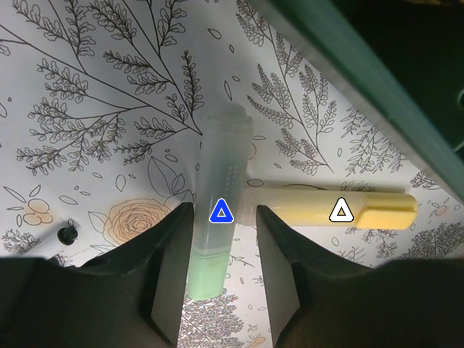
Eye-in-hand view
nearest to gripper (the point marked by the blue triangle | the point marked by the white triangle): point marked by the blue triangle
